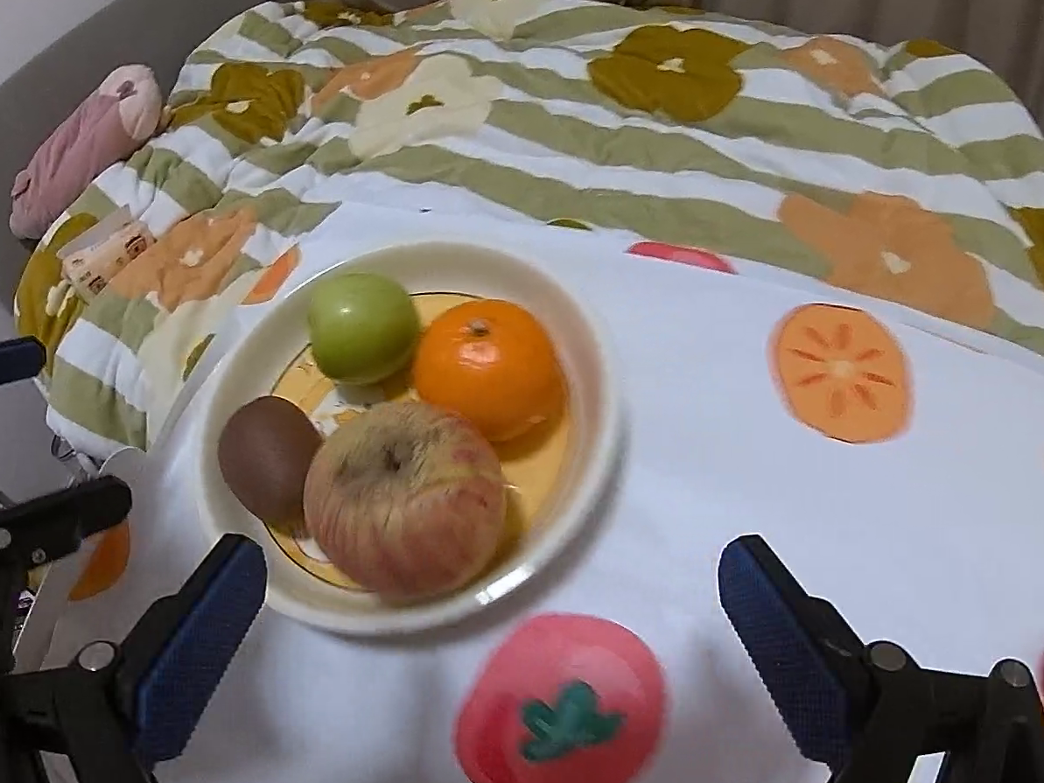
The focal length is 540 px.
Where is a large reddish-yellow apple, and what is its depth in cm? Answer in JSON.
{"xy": [407, 489], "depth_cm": 16.0}
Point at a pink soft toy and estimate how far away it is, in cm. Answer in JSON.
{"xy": [115, 122], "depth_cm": 71.1}
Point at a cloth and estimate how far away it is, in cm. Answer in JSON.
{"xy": [893, 173], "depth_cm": 50.0}
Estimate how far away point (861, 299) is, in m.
0.254
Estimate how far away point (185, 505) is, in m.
0.250
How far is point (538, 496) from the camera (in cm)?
21.6
